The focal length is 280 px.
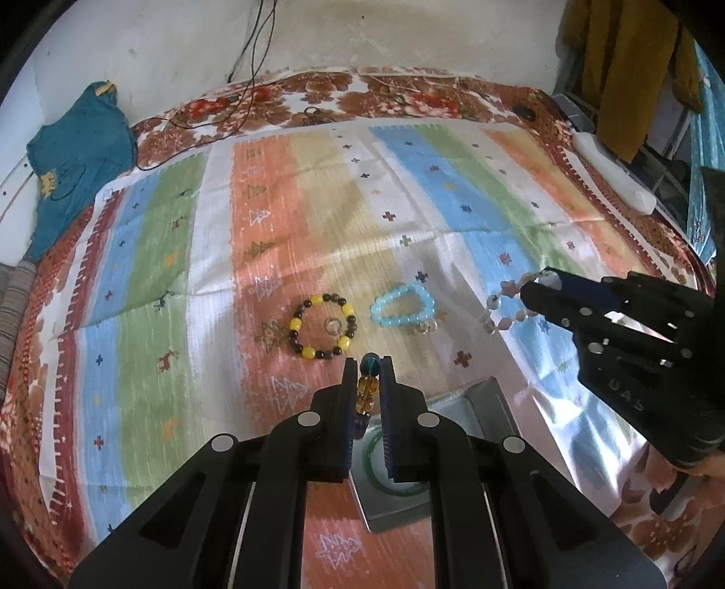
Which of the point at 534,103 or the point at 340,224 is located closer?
the point at 340,224

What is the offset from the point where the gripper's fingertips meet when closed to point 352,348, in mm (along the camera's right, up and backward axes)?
(-16, -18, -162)

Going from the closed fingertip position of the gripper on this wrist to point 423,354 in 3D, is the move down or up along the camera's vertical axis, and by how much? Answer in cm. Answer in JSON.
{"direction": "down", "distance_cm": 2.5}

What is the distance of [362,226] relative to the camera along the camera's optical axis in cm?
38.1

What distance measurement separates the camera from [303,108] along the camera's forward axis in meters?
0.602

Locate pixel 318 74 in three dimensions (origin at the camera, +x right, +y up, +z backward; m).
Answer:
(-0.153, 0.694, -0.648)

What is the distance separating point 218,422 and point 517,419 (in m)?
0.305

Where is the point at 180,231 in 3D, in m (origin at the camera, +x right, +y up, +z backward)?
(-0.295, 0.106, -0.359)

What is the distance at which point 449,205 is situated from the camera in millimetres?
428

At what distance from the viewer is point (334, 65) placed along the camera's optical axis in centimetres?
66.7

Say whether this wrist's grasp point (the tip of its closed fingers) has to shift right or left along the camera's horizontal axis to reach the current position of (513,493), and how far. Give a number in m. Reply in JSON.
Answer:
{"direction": "right", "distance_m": 0.034}

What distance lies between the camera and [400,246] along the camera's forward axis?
364 mm

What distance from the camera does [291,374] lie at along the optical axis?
268 millimetres

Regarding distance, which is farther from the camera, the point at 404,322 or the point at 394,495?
the point at 404,322

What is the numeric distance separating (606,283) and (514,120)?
2.947ft

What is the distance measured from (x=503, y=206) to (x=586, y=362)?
437mm

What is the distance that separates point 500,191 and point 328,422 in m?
0.541

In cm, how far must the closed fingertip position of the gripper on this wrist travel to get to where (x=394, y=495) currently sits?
16.7

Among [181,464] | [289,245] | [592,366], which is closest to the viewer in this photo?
[592,366]

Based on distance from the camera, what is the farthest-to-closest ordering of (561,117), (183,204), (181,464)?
(561,117) > (183,204) > (181,464)

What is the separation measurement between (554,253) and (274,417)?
47.9 cm

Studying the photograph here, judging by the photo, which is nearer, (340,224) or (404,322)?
(404,322)

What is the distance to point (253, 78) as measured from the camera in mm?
623

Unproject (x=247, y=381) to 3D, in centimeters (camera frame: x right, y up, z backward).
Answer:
(-12.2, -8.4, -25.6)

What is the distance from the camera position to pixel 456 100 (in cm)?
68.9

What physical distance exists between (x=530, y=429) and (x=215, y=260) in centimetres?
43.6

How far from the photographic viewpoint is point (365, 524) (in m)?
0.145
